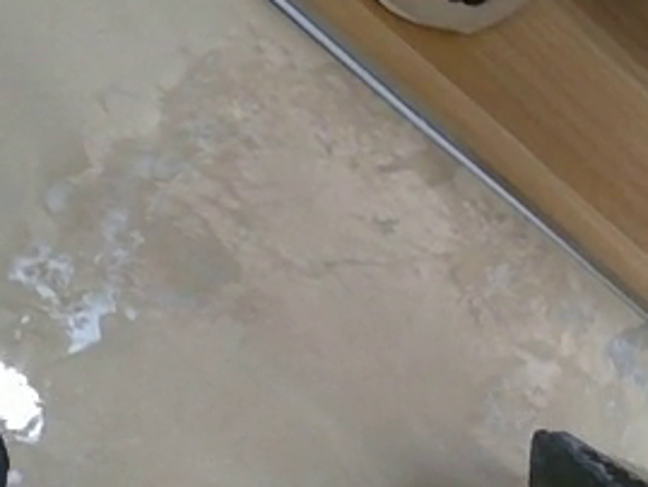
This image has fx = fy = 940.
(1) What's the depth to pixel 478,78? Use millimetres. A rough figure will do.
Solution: 446 mm
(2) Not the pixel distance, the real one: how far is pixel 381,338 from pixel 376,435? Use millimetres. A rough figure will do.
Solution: 41 mm
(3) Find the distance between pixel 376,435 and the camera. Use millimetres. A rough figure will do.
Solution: 387 mm
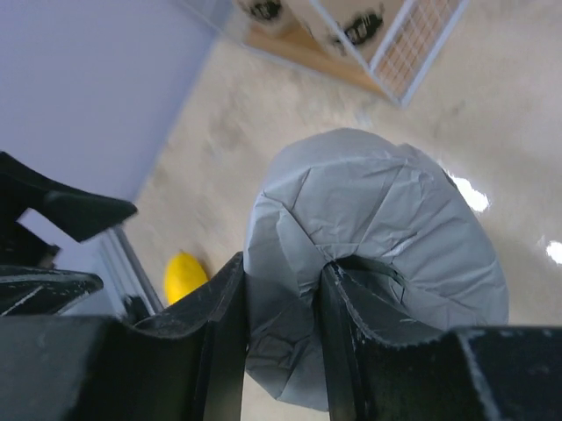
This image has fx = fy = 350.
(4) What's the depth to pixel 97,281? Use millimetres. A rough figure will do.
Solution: 239 mm
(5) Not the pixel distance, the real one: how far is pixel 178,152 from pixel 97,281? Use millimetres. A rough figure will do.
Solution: 412 mm
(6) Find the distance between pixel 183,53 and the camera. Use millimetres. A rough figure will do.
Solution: 606 mm
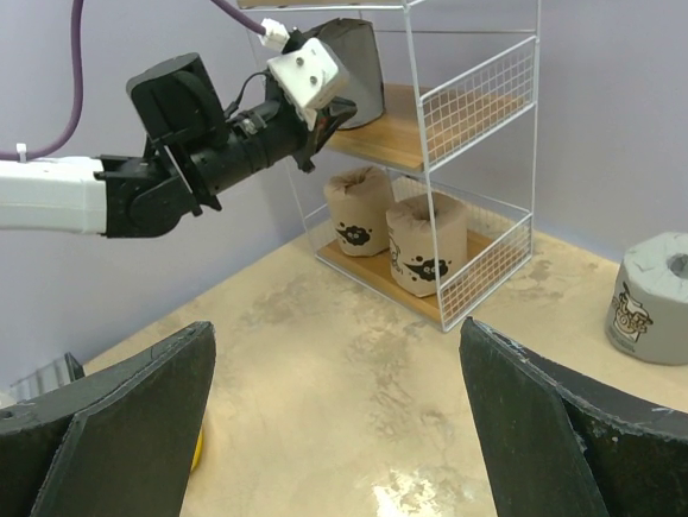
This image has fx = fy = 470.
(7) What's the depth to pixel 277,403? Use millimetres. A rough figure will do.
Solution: 602 mm
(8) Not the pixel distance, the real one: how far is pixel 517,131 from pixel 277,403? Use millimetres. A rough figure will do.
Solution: 529 mm
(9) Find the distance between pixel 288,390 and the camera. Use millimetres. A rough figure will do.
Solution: 614 mm
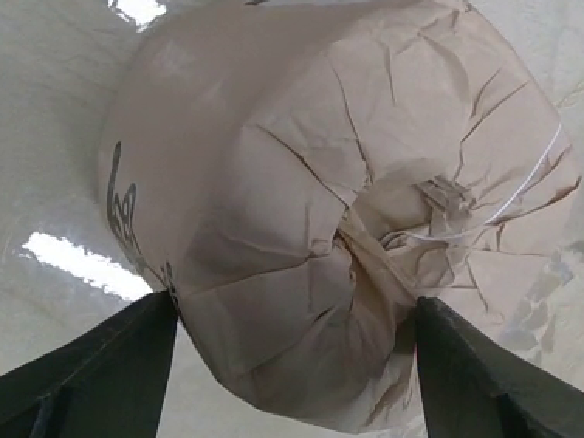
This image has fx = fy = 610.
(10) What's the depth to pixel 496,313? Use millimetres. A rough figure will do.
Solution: 156 mm
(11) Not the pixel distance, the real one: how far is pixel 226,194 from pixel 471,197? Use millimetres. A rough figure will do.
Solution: 58 mm
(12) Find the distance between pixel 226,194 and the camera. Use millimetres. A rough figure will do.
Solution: 116 mm
